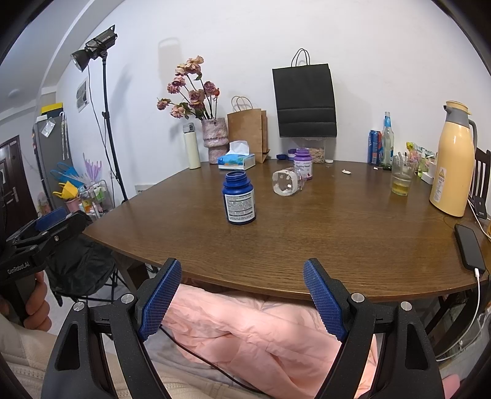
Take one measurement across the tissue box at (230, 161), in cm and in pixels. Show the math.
Real size ≈ 16.1 cm
Edge pixels: (217, 162), (255, 161)
Apparent size = √((255 − 217)² + (162 − 161)²) = 38 px
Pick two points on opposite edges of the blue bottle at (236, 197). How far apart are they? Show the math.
Real size ≈ 6.0 cm
Edge pixels: (223, 200), (254, 195)
Apparent size = √((254 − 223)² + (200 − 195)²) = 31 px
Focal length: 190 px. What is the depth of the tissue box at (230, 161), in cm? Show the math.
Distance from the camera = focal length × real size ÷ apparent size = 190 × 16.1 ÷ 38 = 80.5 cm
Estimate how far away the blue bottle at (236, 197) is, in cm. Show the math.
Distance from the camera = focal length × real size ÷ apparent size = 190 × 6.0 ÷ 31 = 36.8 cm
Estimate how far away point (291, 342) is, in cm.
17.8
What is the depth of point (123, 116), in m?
1.141
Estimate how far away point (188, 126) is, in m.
0.822
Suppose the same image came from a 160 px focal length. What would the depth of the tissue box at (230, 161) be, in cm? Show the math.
Distance from the camera = focal length × real size ÷ apparent size = 160 × 16.1 ÷ 38 = 67.8 cm
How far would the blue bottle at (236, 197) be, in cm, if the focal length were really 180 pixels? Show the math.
Distance from the camera = focal length × real size ÷ apparent size = 180 × 6.0 ÷ 31 = 34.8 cm
